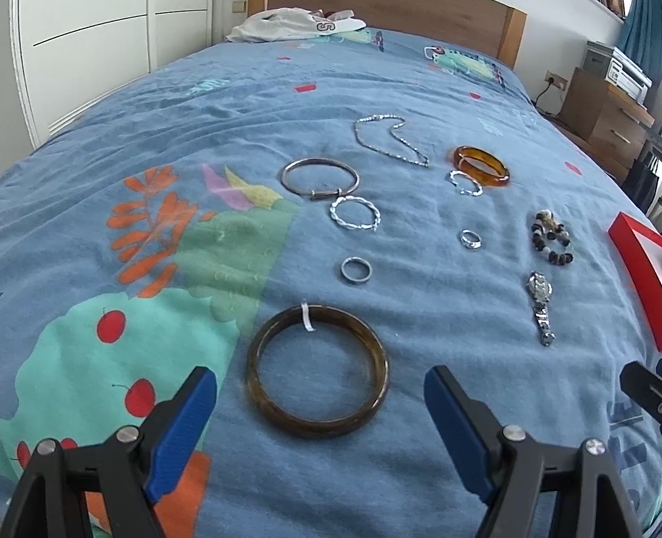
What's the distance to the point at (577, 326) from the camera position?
19.3 cm.
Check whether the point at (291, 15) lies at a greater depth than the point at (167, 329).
Yes.
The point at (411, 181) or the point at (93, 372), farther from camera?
The point at (411, 181).
